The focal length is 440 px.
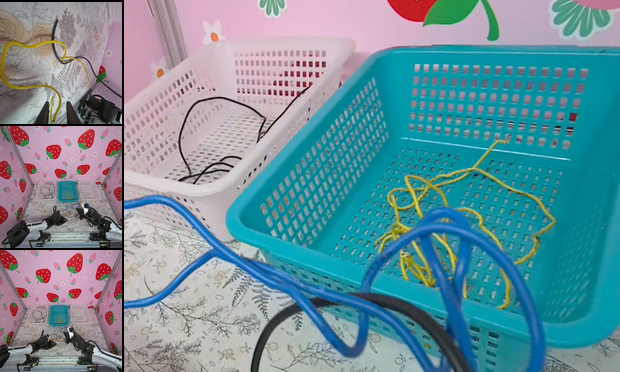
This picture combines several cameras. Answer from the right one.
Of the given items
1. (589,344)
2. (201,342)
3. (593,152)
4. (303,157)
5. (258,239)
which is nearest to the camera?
(589,344)

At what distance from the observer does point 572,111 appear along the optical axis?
21.85 inches

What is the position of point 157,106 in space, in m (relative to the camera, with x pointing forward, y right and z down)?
(0.600, -0.309, -0.113)

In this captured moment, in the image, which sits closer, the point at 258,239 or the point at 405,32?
the point at 258,239

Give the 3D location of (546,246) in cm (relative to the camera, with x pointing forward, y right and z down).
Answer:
(46.8, 14.2, 5.3)

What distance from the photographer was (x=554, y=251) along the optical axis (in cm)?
46.0

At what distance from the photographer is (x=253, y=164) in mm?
427

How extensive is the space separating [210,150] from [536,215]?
0.415m

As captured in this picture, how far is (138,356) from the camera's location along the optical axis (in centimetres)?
37.0

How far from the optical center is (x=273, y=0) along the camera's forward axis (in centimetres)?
72.0

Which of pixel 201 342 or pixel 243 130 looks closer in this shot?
pixel 201 342

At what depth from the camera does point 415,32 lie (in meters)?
0.671

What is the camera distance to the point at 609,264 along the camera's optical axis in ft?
1.031

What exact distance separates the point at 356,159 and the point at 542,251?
7.76 inches

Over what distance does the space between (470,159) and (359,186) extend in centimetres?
12.9

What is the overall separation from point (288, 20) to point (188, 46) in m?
0.249

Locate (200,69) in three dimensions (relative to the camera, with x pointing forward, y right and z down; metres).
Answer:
(0.679, -0.271, -0.180)

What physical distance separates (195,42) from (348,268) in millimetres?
687

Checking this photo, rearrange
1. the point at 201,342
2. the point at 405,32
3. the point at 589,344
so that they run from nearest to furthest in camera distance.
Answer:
the point at 589,344 → the point at 201,342 → the point at 405,32

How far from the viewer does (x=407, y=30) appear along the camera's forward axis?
67.3 cm

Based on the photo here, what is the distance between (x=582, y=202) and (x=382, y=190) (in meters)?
0.180

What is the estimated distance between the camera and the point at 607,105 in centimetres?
53.4

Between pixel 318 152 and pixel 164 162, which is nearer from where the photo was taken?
pixel 318 152
